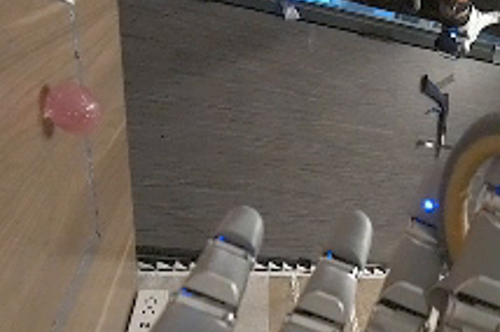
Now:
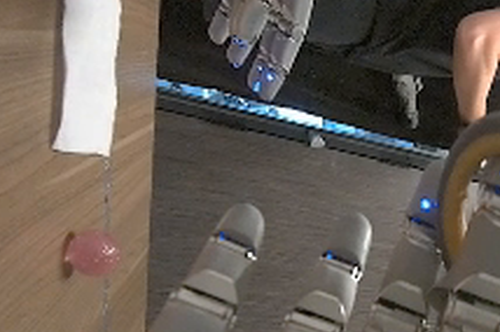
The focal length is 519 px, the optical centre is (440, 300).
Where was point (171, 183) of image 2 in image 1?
[137, 65]
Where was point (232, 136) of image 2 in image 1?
[198, 9]
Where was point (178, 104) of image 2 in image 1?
out of view
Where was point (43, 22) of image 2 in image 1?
out of view
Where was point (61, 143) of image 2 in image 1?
out of view
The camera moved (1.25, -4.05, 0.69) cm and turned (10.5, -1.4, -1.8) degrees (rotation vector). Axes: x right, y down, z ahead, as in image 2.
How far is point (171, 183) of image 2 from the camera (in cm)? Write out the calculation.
Match in image 1: (137, 65)
Lens distortion: small, but non-square pixels can throw off triangulation
Depth by eye ≈ 182.8 cm
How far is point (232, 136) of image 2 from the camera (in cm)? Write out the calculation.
Match in image 1: (198, 9)
Lens distortion: small, but non-square pixels can throw off triangulation
Depth by eye ≈ 187.0 cm
